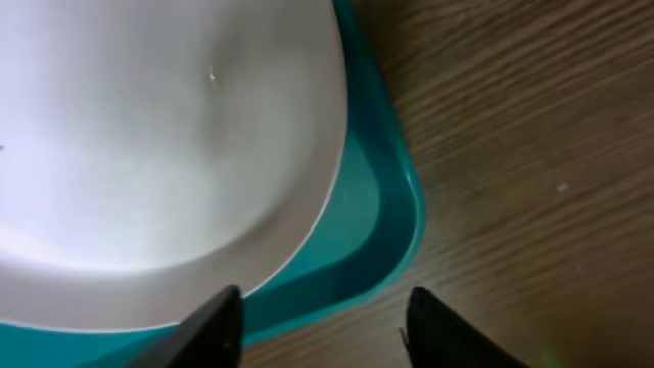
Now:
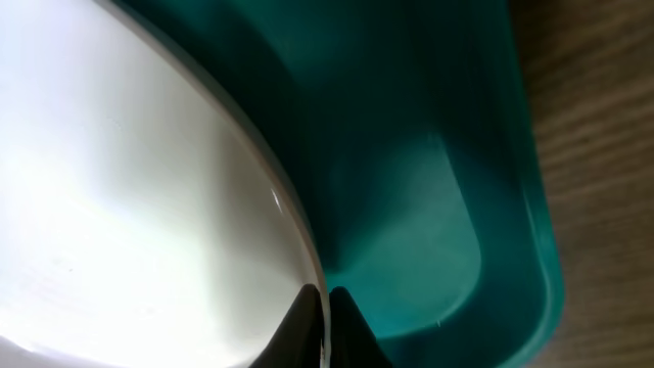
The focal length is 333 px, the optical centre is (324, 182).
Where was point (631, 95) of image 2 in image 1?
[445, 80]
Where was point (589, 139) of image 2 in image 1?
[430, 108]
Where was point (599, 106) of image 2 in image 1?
[431, 87]
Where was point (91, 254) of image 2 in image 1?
[80, 230]
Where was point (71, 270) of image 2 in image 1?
[59, 248]
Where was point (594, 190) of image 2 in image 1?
[440, 140]
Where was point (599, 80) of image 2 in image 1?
[427, 71]
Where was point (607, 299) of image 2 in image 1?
[464, 216]
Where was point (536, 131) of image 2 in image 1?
[400, 104]
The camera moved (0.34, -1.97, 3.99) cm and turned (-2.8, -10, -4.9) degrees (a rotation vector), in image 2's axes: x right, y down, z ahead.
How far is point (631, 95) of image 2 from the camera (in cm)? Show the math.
Same point in image 1: (445, 80)
Lens distortion: small
Corrected for the turn = (445, 80) rotated by (2.8, 10, 4.9) degrees = (529, 67)
Parallax in x = 529 - 631 = -102 px
Pixels from centre = 529 - 324 = 205 px
Depth = (focal length × move right - pixels from centre × move ahead) / parallax = (333 × 0.34 - 205 × 3.99) / (-102) = (113.22 - 817.95) / (-102) = -704.73 / (-102) = 6.9 cm
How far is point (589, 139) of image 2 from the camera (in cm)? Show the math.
Same point in image 1: (430, 108)
Lens distortion: small
Corrected for the turn = (430, 108) rotated by (2.8, 10, 4.9) degrees = (508, 97)
Parallax in x = 508 - 589 = -81 px
Pixels from centre = 508 - 324 = 184 px
Depth = (focal length × move right - pixels from centre × move ahead) / parallax = (333 × 0.34 - 184 × 3.99) / (-81) = (113.22 - 734.16) / (-81) = -620.94 / (-81) = 7.7 cm
